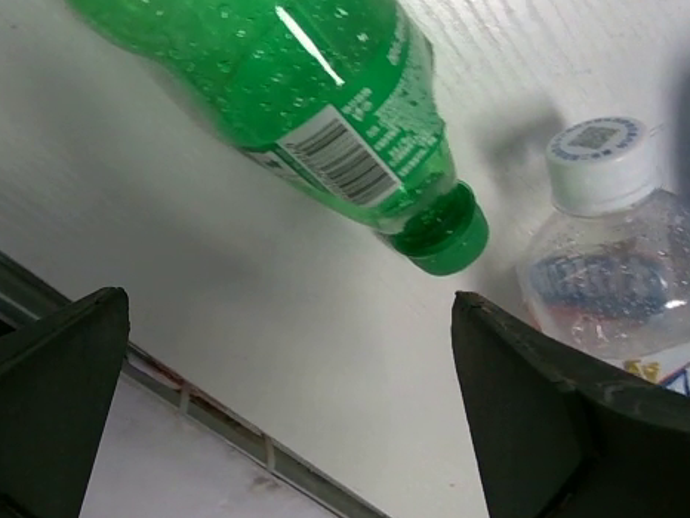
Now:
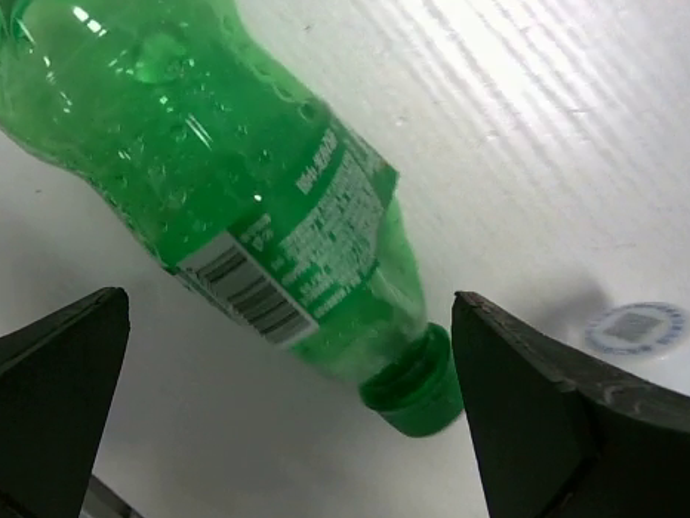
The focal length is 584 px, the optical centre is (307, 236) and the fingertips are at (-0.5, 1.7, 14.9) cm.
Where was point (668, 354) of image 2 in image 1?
[624, 156]
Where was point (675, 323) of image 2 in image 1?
[630, 130]
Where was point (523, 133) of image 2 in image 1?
out of view
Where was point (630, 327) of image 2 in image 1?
[591, 138]
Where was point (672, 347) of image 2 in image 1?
[628, 149]
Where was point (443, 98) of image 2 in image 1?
out of view
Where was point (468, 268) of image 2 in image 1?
[445, 96]
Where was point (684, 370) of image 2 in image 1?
[636, 170]
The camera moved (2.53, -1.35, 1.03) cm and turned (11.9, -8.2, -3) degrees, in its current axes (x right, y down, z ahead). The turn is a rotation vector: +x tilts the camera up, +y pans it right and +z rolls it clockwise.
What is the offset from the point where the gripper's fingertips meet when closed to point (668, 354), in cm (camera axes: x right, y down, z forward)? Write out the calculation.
In image 1: (624, 156)
Lens distortion: small
Corrected for the turn = (624, 156) rotated by (-11.9, 8.2, 3) degrees = (742, 297)
Disparity in x = 742 − 668 = 74 px
Pixels from centre = 742 − 307 = 435 px
Depth = (focal length × move right − pixels from centre × move ahead) / disparity = (584 × 2.53 − 435 × 1.03) / 74 = (1477.52 − 448.05) / 74 = 1029.47 / 74 = 13.9 cm
Right of the camera = (x − centre x) × depth / focal length = (668 − 307) × 13.9 / 584 = 8.6 cm
Down from the camera = (y − centre y) × depth / focal length = (354 − 236) × 13.9 / 584 = 2.8 cm
From the fingertips = (right, down, depth) − fingertips = (8.6, 2.8, 13.9) − (-0.5, 1.7, 14.9) = (9.1, 1.1, -1.0) cm
Between the fingers? no
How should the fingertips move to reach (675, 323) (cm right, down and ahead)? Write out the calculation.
In image 1: (630, 130)
Lens distortion: small
Corrected for the turn = (630, 130) rotated by (-11.9, 8.2, 3) degrees = (746, 269)
Disparity in x = 746 − 675 = 71 px
Pixels from centre = 746 − 307 = 439 px
Depth = (focal length × move right − pixels from centre × move ahead) / disparity = (584 × 2.53 − 439 × 1.03) / 71 = (1477.52 − 452.17) / 71 = 1025.35 / 71 = 14.4 cm
Right of the camera ≈ 9.2 cm
Down from the camera ≈ 2.2 cm
From the fingertips = (right, down, depth) − fingertips = (9.2, 2.2, 14.4) − (-0.5, 1.7, 14.9) = (9.7, 0.5, -0.5) cm
Between the fingers? no
